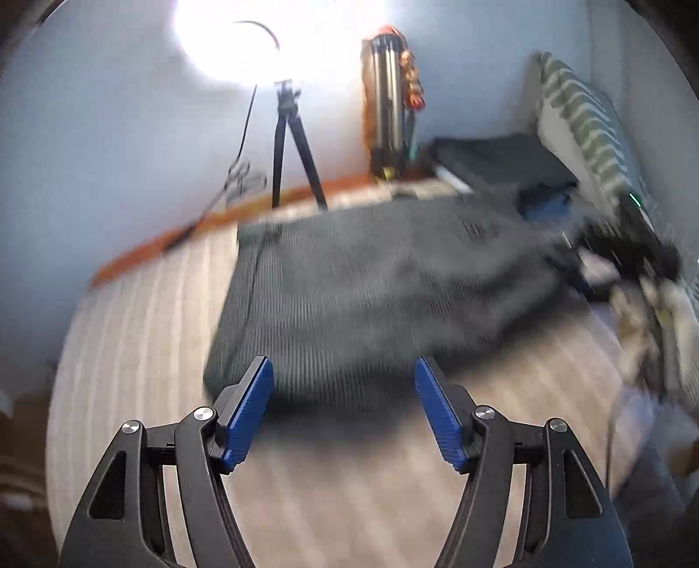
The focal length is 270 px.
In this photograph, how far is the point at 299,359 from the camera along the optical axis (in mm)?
181

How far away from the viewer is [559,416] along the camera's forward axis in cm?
15.8

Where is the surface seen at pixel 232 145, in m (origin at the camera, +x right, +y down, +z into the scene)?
(-0.178, -0.231, 0.355)

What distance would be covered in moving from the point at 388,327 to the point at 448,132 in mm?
532

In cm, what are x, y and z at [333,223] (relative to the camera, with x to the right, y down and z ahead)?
(-1.3, -8.2, 32.3)

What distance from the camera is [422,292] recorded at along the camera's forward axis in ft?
0.76

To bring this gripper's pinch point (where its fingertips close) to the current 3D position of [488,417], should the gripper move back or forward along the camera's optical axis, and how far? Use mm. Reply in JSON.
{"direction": "back", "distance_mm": 61}

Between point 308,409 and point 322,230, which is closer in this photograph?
point 308,409

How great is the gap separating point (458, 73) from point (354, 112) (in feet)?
0.92

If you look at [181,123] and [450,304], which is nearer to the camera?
[450,304]

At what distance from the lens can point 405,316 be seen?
0.22m

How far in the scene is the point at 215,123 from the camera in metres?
0.32

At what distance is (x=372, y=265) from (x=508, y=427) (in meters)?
0.21

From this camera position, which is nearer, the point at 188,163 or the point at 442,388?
the point at 442,388

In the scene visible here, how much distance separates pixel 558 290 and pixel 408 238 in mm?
190

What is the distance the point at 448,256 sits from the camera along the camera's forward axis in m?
0.29

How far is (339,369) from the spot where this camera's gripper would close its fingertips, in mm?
52

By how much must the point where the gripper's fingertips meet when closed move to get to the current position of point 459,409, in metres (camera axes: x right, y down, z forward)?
(0.037, 0.003, -0.056)

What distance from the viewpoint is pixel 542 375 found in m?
0.19

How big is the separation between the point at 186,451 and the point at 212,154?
0.43m

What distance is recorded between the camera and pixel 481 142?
0.49 meters

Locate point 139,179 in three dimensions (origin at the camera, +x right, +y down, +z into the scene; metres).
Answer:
(-0.349, -0.190, 0.330)

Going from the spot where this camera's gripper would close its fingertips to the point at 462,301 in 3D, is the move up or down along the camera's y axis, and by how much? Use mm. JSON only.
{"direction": "up", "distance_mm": 25}

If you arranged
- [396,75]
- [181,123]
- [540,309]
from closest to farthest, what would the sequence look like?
[540,309] < [181,123] < [396,75]

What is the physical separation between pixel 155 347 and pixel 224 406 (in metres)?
0.24

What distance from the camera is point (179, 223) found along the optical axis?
0.41 meters

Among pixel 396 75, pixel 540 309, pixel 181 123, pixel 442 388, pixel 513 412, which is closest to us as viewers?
pixel 442 388
